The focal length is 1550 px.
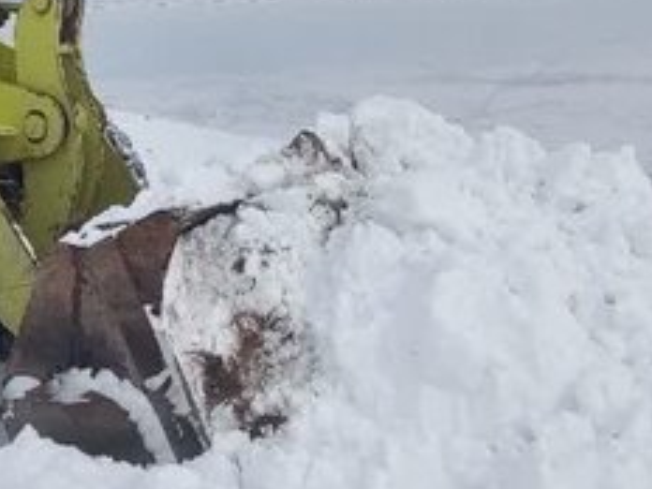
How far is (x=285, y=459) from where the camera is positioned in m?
4.49

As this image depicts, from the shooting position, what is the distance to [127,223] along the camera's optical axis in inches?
205

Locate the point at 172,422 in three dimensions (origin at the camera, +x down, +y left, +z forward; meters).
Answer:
(0.57, 0.49, 4.97)

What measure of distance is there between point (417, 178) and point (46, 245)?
212cm

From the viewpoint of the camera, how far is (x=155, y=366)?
5017 millimetres

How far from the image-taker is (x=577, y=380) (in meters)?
4.64

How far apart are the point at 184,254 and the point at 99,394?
0.54 metres

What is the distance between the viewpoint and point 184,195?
5.33 metres

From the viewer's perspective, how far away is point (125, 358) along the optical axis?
5.07 meters

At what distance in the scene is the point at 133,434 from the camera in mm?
4987

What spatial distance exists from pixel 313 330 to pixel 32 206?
229 centimetres

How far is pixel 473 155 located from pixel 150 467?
6.13ft

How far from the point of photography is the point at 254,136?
72.2 ft

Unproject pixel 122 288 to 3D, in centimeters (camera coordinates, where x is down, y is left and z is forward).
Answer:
(15, 67, 510)

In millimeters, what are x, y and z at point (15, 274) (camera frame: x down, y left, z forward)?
(116, 1192, 5886)

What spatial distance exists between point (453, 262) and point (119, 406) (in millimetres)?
1165

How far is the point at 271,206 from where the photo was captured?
212 inches
